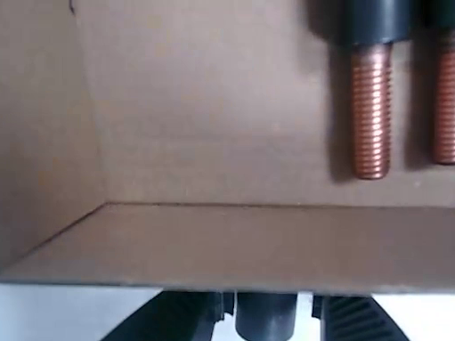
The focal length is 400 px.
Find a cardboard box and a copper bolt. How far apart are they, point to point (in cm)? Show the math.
Cardboard box: at (158, 142), depth ≈ 11.6 cm
Copper bolt: at (369, 60), depth ≈ 9.5 cm
Gap in the image plane ≈ 5.7 cm
Depth gap = 11.6 - 9.5 = 2.1 cm
Total distance = sqrt(gap in the image plane^2 + depth gap^2) = sqrt(5.7^2 + 2.1^2) = 6.1 cm
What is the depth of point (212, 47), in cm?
10.4
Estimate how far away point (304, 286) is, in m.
0.080
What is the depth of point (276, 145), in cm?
11.6
